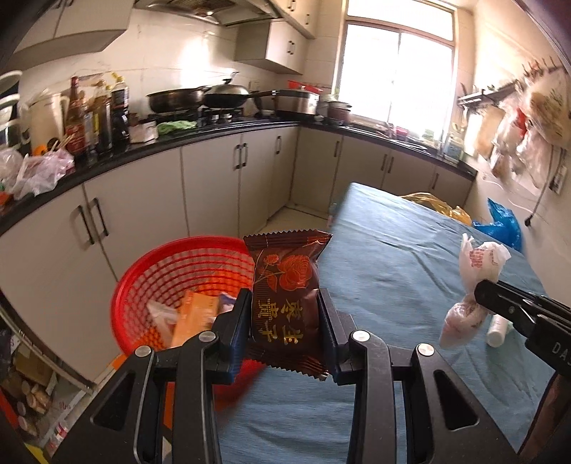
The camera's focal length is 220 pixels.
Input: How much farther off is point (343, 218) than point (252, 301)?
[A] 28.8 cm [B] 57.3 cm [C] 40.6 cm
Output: A
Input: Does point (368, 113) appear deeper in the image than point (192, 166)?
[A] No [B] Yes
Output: B
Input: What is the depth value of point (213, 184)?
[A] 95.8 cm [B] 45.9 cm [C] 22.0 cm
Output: A
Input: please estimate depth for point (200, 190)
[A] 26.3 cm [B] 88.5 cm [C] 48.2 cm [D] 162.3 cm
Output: B
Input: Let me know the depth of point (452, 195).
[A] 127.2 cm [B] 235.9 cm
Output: A
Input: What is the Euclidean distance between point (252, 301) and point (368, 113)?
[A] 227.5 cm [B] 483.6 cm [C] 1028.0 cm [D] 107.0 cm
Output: A
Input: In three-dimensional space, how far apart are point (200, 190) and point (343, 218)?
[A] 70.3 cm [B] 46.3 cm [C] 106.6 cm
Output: A
